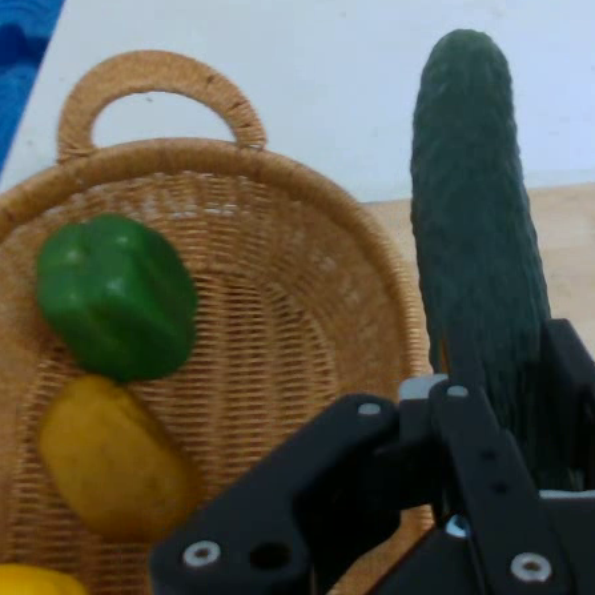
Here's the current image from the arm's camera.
The breadth of the green pepper seen at (116, 288) is about 8cm.
